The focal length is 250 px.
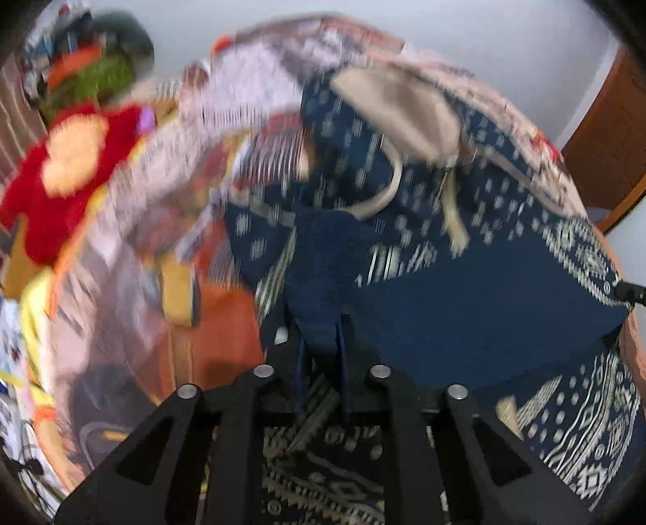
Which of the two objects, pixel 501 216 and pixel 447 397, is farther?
pixel 501 216

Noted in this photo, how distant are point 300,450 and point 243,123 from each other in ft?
1.03

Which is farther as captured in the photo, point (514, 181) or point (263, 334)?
point (514, 181)

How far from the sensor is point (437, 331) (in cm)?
14.7

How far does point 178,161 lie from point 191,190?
53 millimetres

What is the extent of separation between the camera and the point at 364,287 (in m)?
0.17

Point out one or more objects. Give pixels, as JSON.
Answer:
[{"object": "garment", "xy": [464, 290]}, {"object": "wooden door", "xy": [611, 148]}]

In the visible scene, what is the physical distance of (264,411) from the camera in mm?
65

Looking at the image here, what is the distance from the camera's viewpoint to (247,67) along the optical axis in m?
0.31

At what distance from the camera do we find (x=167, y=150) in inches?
8.29

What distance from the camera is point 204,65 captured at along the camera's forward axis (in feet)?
1.70

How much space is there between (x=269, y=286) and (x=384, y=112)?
21.1 centimetres

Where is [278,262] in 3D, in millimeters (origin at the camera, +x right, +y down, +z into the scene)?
(-31, 0, 172)

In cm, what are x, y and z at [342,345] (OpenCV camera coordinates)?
(0.8, 3.2, 9.3)

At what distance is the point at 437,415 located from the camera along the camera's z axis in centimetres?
6.3

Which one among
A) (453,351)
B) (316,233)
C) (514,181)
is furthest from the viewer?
(514,181)

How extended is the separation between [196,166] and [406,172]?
0.664 feet

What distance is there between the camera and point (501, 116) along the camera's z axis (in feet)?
0.96
